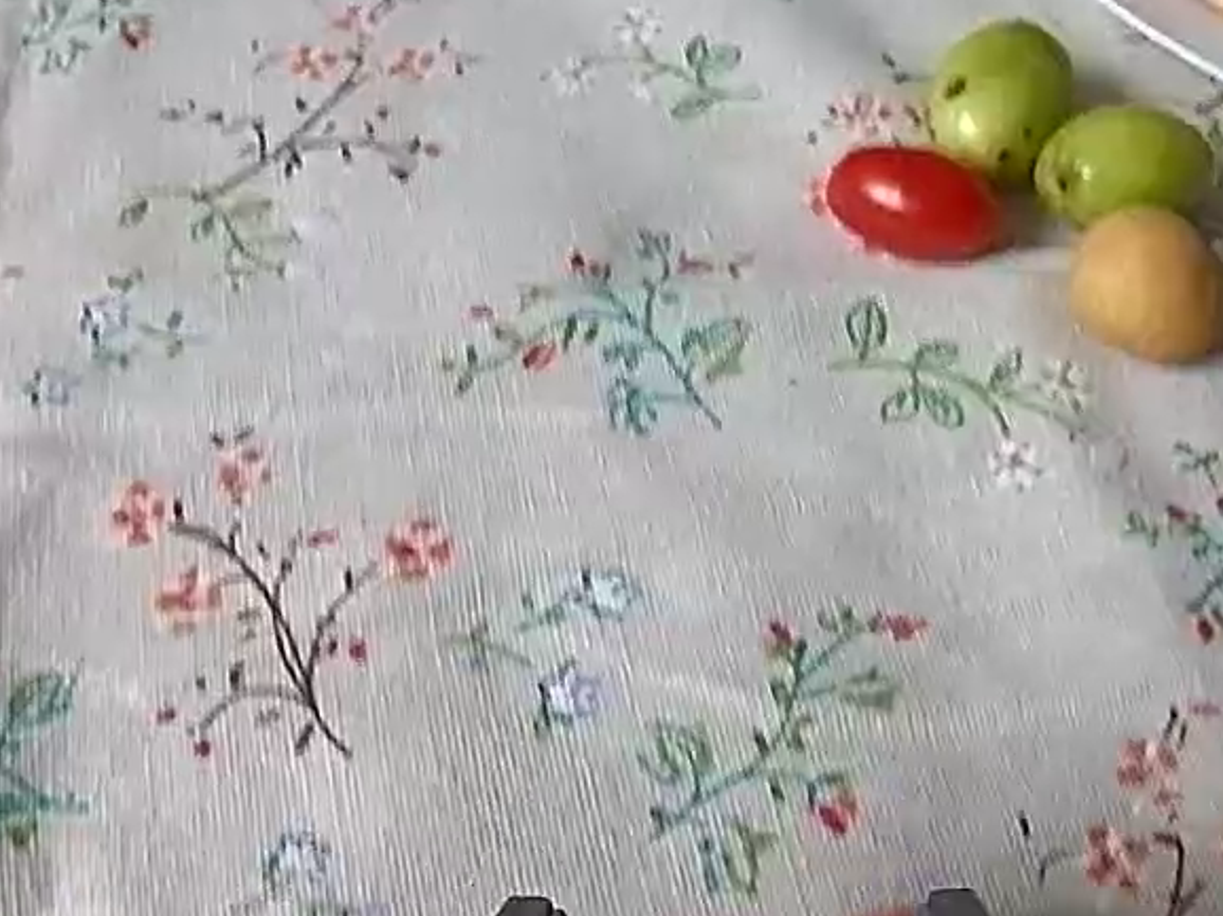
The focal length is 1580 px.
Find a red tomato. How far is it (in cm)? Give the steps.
Pixel: (915, 204)
Edge pixels: (826, 203), (999, 203)
Apparent span = 999 − 826 = 173 px
Physical span ≈ 3.1 cm
Distance from the camera = focal length × physical span / apparent span = 1580 × 3.1 / 173 = 28.3 cm
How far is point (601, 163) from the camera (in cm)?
29.1
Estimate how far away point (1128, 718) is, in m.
0.23
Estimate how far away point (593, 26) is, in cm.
31.2
